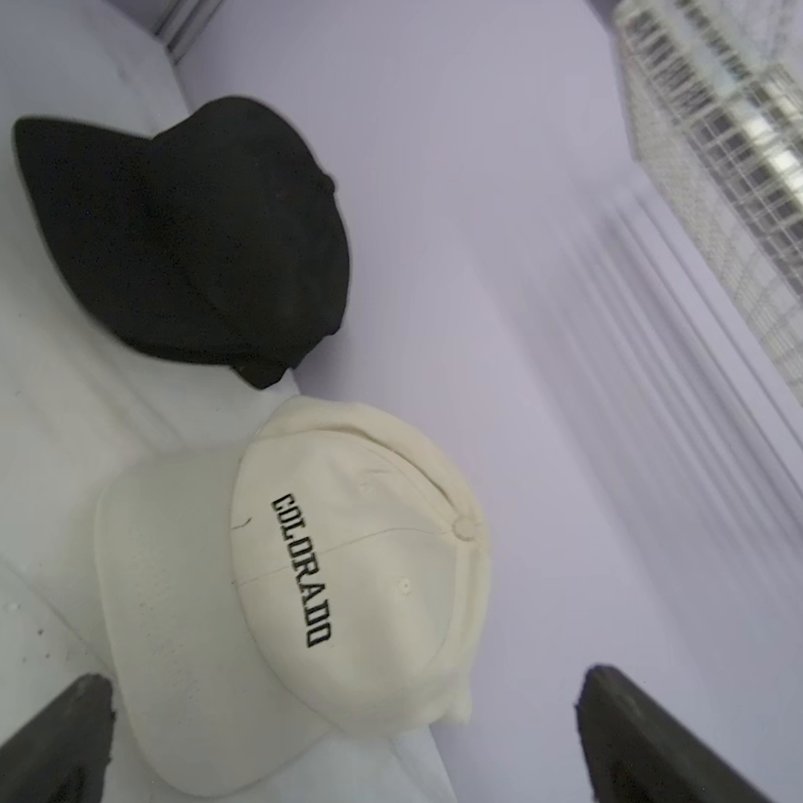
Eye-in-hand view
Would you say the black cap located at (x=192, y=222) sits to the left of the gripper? Yes
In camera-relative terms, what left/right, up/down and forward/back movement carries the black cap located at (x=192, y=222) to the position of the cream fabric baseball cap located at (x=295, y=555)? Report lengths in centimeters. Right: 7.6 cm; down: 19.6 cm; back: 5.6 cm
